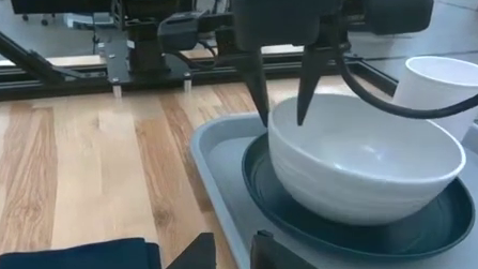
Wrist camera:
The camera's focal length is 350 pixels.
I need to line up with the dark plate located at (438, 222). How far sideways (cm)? 19.3 cm right
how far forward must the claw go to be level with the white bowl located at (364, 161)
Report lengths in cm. About 23.4 cm
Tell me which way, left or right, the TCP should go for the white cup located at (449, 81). Right
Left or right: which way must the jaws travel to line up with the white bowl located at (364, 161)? Right
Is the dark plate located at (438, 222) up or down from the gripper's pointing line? Down
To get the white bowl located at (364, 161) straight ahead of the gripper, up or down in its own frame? Down
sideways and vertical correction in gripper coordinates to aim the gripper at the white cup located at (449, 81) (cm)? 24.9 cm right, 3.0 cm up
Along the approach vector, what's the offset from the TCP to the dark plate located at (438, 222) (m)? About 0.170 m
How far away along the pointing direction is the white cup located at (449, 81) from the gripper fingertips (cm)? About 27.9 cm
